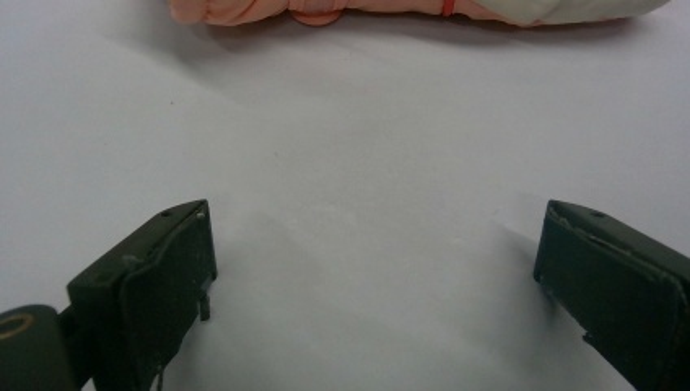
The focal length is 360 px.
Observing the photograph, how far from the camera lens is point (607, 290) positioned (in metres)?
0.069

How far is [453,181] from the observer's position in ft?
0.408

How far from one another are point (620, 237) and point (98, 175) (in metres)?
0.149

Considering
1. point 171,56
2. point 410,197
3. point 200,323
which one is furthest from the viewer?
point 171,56

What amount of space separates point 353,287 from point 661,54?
0.171m

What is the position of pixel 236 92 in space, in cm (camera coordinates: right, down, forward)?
(-4.2, -4.0, 13.8)

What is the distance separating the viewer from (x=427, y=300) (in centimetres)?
10.6

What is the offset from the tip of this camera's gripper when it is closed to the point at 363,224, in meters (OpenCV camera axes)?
(-0.002, 0.003, 0.004)

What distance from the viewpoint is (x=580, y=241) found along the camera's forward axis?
0.248ft

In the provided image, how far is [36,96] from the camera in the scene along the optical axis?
0.439 ft

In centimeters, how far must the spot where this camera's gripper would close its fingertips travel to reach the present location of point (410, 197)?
1.7

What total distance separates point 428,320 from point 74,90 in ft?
0.506

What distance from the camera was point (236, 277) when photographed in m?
0.107

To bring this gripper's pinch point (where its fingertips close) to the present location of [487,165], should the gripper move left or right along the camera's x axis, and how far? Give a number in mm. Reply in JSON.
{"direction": "right", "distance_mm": 43}

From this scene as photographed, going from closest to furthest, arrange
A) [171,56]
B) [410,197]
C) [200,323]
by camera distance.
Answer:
[200,323], [410,197], [171,56]

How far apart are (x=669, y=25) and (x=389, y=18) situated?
0.130m

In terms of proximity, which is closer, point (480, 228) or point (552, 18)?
point (480, 228)

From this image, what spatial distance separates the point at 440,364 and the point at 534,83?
11.7 cm

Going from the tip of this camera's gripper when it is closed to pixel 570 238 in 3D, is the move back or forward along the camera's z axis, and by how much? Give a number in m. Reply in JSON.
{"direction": "back", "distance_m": 0.034}

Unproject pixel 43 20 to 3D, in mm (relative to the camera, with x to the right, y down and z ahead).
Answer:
(-129, -75, 151)

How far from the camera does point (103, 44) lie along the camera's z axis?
0.481 feet

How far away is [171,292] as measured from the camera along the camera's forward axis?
0.070 metres

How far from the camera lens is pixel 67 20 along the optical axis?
0.152 metres

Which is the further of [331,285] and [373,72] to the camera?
[373,72]

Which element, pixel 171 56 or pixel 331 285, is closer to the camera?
pixel 331 285

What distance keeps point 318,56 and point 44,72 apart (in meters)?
0.108

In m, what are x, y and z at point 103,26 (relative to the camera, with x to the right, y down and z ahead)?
(-0.104, -0.072, 0.151)
